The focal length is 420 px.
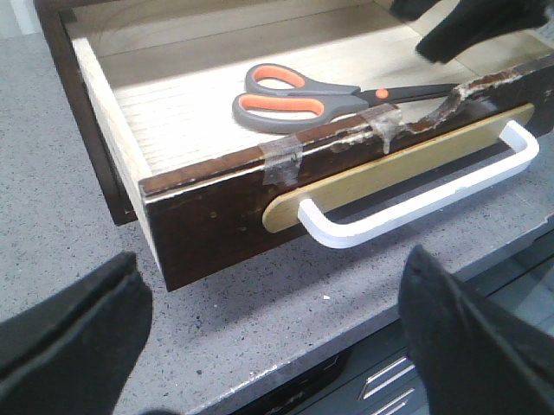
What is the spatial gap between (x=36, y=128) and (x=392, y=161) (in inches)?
16.99

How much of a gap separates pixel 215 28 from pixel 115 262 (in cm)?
32.8

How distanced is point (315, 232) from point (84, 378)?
0.148m

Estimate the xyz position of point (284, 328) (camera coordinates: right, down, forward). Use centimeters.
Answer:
(0.5, 10.9, 32.9)

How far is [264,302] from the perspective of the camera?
0.344 m

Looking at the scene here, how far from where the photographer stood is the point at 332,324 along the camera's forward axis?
33.3cm

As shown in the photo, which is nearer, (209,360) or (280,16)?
(209,360)

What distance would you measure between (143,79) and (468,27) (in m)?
0.235

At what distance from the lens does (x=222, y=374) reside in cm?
30.4

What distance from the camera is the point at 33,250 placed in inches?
14.76

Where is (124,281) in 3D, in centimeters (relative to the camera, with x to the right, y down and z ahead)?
(-3.2, 2.0, 9.0)

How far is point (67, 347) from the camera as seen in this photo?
7.3 cm

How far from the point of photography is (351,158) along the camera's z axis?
0.218 m

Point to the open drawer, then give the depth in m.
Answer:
(209, 208), 0.195 m

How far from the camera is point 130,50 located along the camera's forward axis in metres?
0.354

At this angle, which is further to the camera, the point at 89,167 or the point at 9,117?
the point at 9,117

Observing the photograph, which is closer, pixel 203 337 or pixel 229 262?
pixel 229 262

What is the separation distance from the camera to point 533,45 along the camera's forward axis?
1.059ft
